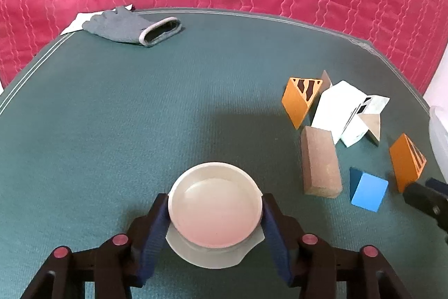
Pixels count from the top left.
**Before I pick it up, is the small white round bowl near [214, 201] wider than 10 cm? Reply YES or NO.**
NO

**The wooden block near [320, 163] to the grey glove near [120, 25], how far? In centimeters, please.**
I get 33.5 cm.

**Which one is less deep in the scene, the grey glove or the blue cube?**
The blue cube sits closer.

